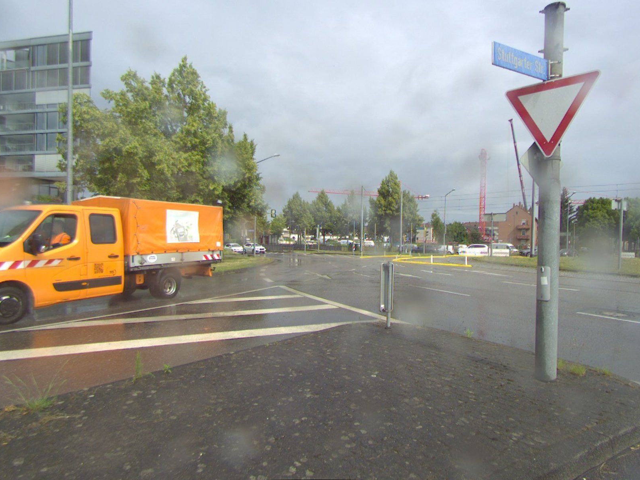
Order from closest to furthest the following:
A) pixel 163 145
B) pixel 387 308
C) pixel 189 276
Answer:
pixel 387 308 → pixel 189 276 → pixel 163 145

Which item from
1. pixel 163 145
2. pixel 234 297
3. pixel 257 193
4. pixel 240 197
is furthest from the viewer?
pixel 257 193

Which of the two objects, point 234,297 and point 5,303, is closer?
point 5,303

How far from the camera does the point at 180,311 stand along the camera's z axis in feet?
36.0

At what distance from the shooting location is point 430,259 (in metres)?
26.7

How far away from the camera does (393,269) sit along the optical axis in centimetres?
618

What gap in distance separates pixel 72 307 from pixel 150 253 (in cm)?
227

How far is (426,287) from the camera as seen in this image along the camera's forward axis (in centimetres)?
1218

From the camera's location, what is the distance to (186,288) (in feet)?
35.3

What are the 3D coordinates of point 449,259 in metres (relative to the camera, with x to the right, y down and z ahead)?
(8.31, 1.22, 25.30)

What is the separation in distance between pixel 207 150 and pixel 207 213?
48.1 feet

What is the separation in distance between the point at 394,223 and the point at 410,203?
5.23 meters

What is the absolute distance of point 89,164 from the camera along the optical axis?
1735 cm

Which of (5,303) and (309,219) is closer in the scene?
(5,303)

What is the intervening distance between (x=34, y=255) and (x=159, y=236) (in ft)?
8.90

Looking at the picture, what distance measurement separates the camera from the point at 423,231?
5356 centimetres

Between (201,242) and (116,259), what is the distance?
8.77 ft

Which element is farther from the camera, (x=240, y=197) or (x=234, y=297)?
(x=240, y=197)

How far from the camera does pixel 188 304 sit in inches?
436

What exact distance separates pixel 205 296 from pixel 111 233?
8.70 ft

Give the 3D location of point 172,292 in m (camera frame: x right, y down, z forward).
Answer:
(-4.04, 1.38, 10.75)

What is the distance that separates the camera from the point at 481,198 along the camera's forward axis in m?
4.23

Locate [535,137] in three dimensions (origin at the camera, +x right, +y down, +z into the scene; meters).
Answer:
(2.20, -1.01, 4.05)
